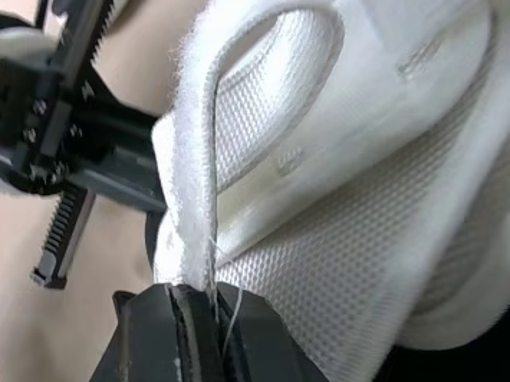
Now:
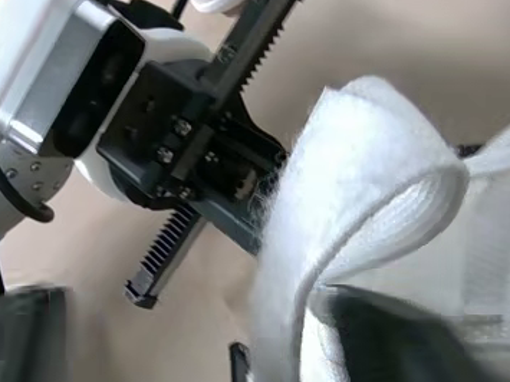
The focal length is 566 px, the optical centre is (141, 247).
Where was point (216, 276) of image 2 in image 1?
[128, 253]
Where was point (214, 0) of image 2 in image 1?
hidden
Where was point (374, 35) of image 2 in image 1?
hidden
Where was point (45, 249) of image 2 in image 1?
out of view
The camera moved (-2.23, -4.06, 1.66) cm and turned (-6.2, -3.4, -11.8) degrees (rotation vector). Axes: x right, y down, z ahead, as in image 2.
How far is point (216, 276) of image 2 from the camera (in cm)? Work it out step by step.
In image 1: (128, 253)
Lens distortion: small
Corrected for the turn = (128, 253) rotated by (6.2, 3.4, 11.8) degrees = (167, 193)
Shift in y = 193 - 276 = -83 px
Pixels from centre = 193 - 247 = -54 px
Depth = (focal length * move down - pixels from centre * move ahead) / shift = (566 * (-4.06) - (-54) * 1.66) / (-83) = (-2297.96 - (-89.64)) / (-83) = -2208.32 / (-83) = 26.6 cm
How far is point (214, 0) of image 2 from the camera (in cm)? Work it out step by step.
In image 1: hidden, so can't triangulate
Depth by eye ~ 34.3 cm
